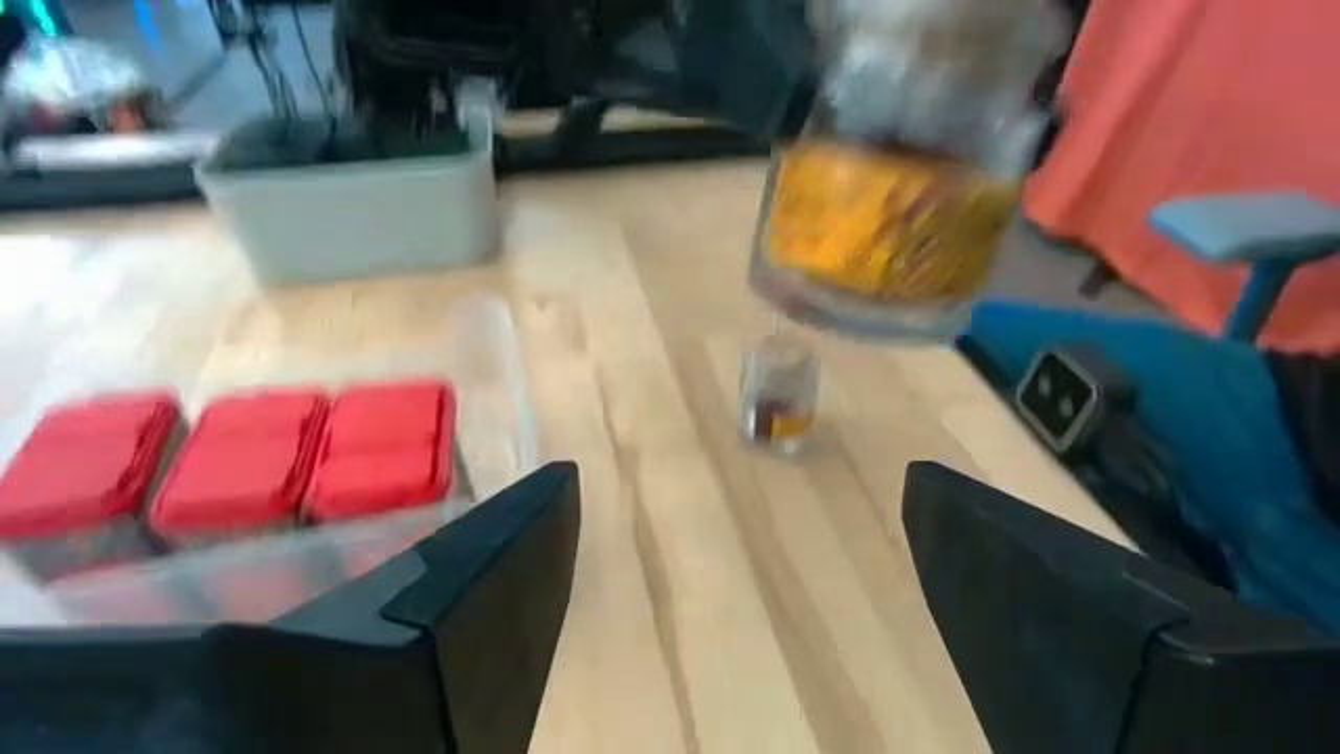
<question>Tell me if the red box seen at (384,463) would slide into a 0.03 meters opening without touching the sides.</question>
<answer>no</answer>
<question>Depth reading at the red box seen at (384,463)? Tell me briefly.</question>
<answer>The red box seen at (384,463) has a depth from the camera of 0.238 meters.</answer>
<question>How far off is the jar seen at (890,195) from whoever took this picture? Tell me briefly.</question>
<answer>Along the camera's viewing axis, the jar seen at (890,195) is 0.106 meters out.</answer>
